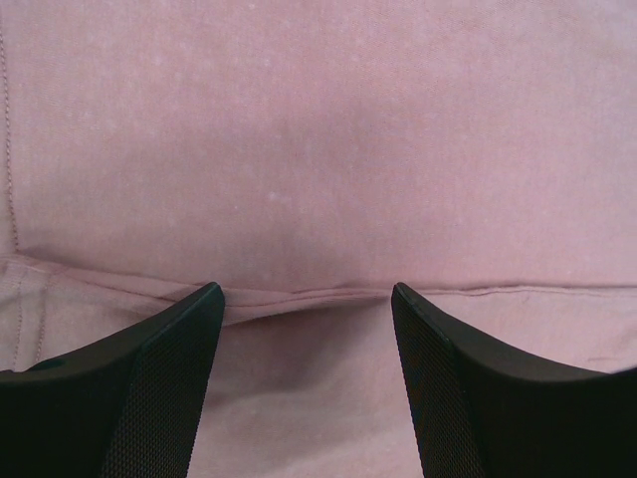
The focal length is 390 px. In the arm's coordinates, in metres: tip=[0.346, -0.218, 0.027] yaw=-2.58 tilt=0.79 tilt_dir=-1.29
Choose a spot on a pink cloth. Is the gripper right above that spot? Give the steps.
Pink cloth: pixel (304, 154)
Going straight down, the gripper lands at: (297, 285)
Error right in the image ~ 0.003 m
Error up in the image ~ 0.054 m
Image right, in the arm's axes = (cos(yaw), sin(yaw)) = (cos(-2.58), sin(-2.58)) = (-0.846, -0.533)
Image up, in the arm's axes = (-sin(yaw), cos(yaw)) = (0.533, -0.846)
Move = error right * image right + error up * image up = 0.003 * (-0.846, -0.533) + 0.054 * (0.533, -0.846) = (0.026, -0.047) m
New position = tip + move = (0.346, -0.218) + (0.026, -0.047) = (0.372, -0.265) m
Distance to move = sqrt(0.026**2 + (-0.047)**2) = 0.054 m
Lined up (within 0.02 m)? 0.054 >= 0.02, so no
